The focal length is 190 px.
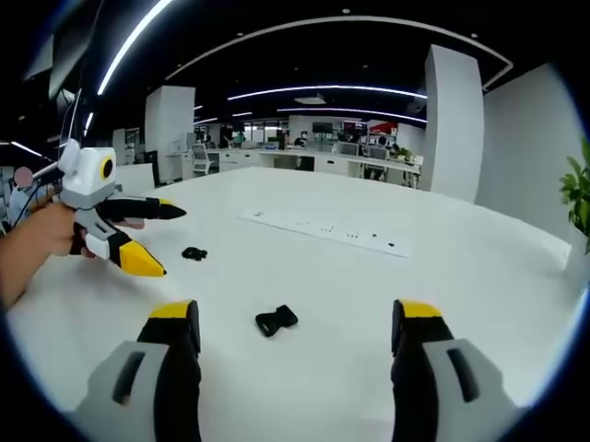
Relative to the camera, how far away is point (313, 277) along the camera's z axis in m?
0.203

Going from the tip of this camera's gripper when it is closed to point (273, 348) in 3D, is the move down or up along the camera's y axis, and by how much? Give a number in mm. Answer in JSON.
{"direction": "down", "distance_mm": 37}

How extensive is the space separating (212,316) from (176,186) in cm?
60.9

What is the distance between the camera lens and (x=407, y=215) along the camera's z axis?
40.2cm

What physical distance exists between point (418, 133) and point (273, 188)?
206.13 inches

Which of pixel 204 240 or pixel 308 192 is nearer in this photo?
pixel 204 240

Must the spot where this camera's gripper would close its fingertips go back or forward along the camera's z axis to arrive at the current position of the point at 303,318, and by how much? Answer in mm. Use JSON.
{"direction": "forward", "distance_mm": 22}

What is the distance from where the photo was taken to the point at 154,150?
11.332ft

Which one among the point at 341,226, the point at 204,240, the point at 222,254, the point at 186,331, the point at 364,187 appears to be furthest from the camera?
the point at 364,187

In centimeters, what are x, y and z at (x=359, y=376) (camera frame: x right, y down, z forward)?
(4.5, 10.4, 9.6)

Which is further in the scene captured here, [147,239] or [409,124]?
[409,124]

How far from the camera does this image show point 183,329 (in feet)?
0.235

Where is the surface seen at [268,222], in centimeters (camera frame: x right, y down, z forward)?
(-4.4, 0.0, 33.7)

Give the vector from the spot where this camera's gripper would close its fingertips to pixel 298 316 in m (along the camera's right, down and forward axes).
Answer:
(-0.008, 0.024, 0.024)

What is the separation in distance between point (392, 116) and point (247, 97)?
3.917 m

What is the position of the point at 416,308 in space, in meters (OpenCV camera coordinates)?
(0.065, 0.046, 0.082)

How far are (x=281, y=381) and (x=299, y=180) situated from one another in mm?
686

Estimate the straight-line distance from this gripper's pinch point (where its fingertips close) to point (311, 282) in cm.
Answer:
6.9

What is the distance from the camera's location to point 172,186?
604mm

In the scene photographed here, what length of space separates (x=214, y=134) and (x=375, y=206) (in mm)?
5470

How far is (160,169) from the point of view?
3.565m

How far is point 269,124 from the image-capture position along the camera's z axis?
4795 mm

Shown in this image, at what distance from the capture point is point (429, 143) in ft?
6.205

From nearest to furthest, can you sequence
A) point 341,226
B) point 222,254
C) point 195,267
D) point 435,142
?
point 195,267
point 222,254
point 341,226
point 435,142

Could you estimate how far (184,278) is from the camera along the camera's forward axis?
184 millimetres

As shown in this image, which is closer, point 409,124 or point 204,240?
point 204,240

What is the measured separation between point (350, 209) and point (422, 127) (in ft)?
17.542
